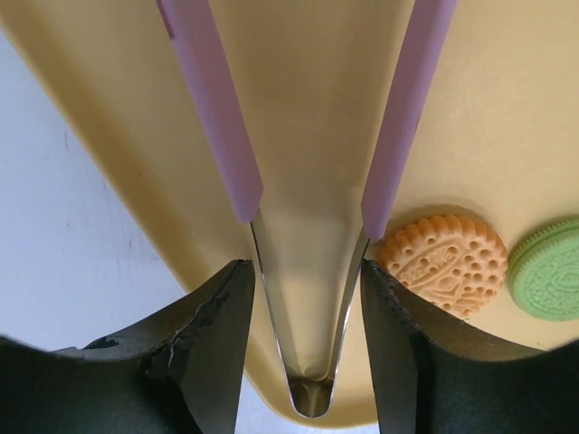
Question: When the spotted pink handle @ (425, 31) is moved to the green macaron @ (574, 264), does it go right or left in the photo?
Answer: Right.

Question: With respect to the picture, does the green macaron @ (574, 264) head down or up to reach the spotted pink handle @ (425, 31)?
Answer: Up.

